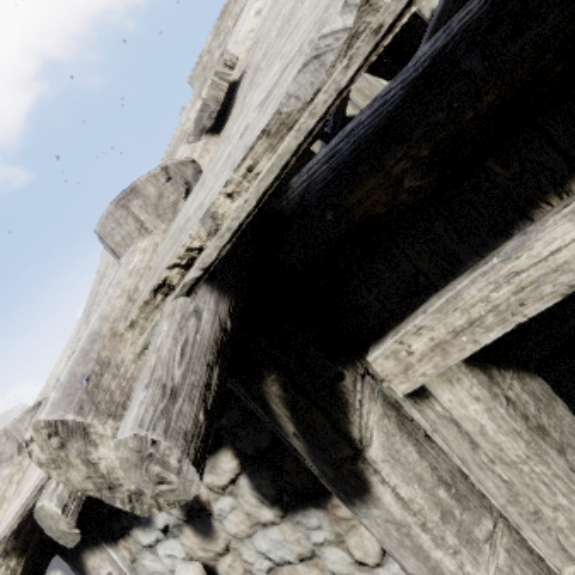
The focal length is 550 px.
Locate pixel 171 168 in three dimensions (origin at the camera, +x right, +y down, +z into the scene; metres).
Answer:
(-0.49, -0.54, 2.45)

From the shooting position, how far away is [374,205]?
192 centimetres

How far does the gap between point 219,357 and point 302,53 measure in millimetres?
870

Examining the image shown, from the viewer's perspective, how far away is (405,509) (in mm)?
2299

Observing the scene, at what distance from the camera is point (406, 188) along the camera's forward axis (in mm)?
1829

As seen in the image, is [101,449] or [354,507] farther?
[354,507]

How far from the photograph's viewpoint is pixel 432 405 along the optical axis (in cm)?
234

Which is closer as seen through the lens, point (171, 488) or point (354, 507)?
point (171, 488)

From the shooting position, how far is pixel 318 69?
3.90 ft

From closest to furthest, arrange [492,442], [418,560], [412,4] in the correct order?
[412,4]
[492,442]
[418,560]

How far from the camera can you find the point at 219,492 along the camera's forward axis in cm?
322

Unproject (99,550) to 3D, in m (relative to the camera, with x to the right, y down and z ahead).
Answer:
(-1.19, 1.70, 4.08)

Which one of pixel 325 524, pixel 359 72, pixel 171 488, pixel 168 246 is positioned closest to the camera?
pixel 359 72

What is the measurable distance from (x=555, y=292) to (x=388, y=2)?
3.77ft

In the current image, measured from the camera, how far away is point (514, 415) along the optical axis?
2.13 metres

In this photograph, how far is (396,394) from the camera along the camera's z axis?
2.43 meters

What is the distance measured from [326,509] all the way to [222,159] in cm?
184

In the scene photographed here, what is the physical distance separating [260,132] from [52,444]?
125 cm

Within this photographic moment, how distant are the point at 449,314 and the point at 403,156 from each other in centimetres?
62

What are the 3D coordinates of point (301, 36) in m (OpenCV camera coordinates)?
(0.04, -0.70, 1.46)

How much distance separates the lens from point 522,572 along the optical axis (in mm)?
2300

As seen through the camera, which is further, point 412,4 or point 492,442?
point 492,442

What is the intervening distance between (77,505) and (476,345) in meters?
1.87
